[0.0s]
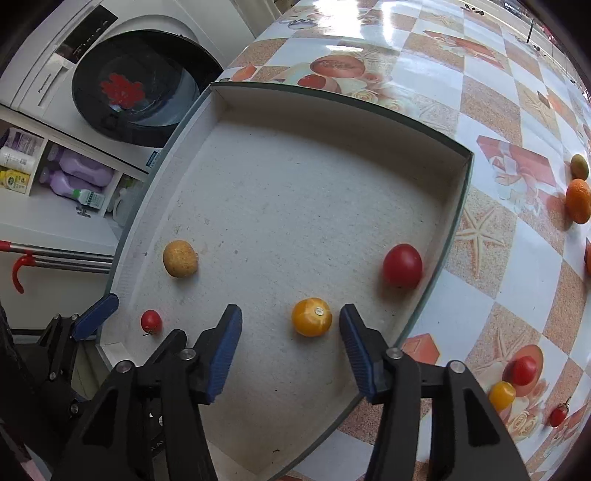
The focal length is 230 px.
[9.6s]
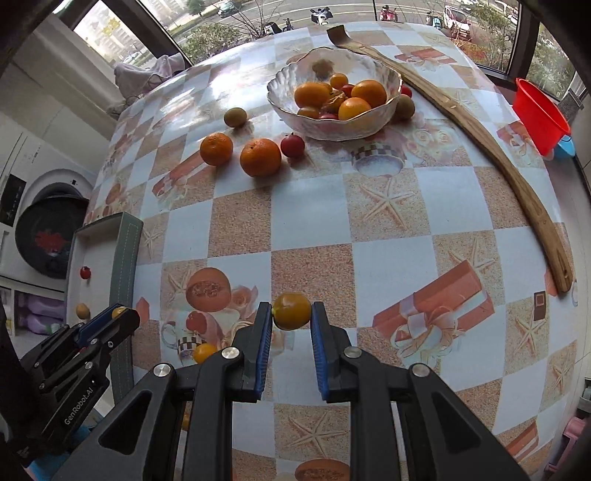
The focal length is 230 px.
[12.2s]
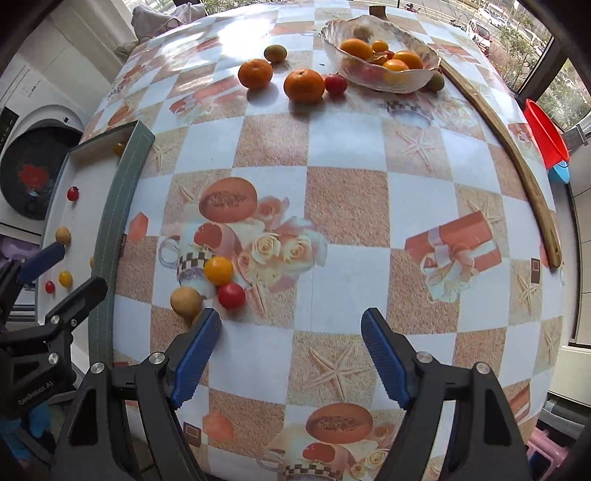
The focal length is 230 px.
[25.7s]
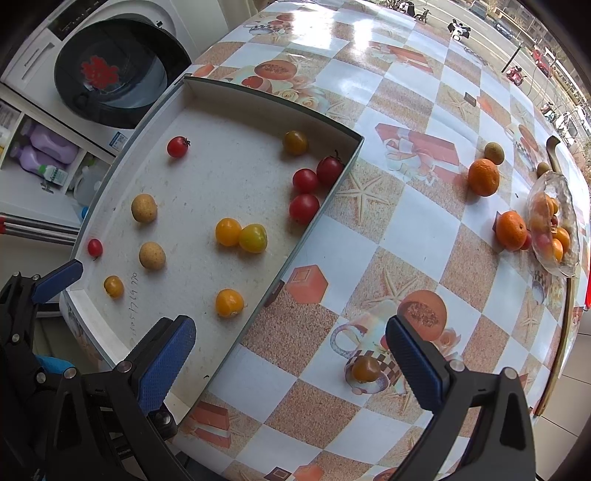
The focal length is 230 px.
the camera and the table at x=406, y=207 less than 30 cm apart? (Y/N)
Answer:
Y
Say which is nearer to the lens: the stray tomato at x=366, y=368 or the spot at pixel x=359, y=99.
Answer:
stray tomato at x=366, y=368
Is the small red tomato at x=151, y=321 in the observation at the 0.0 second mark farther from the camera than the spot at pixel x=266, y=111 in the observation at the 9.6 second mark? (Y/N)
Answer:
N
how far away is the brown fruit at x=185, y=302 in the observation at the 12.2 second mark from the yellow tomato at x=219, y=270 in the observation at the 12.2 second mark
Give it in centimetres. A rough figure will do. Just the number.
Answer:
4
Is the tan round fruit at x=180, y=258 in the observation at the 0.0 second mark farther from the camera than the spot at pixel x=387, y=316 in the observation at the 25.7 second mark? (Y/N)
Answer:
N
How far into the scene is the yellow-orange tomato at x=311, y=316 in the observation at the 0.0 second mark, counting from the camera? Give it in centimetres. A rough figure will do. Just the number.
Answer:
12
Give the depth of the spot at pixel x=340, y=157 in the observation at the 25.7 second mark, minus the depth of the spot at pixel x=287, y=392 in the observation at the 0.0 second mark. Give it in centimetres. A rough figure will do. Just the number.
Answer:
5
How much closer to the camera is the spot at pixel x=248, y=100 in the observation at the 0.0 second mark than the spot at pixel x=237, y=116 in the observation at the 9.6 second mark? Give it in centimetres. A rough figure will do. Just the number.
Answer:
7
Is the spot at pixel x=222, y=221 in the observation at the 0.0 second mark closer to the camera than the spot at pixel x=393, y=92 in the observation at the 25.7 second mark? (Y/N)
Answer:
Y
